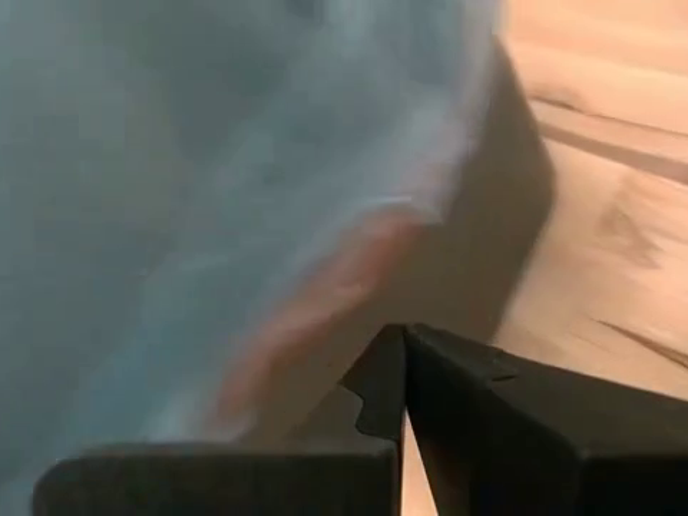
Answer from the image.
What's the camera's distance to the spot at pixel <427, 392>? About 0.072 m
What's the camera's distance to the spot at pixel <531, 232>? About 0.229 m
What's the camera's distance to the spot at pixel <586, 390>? About 0.060 m
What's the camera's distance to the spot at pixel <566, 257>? About 0.227 m
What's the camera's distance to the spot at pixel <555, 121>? About 0.238 m
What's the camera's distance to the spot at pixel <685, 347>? About 0.192 m
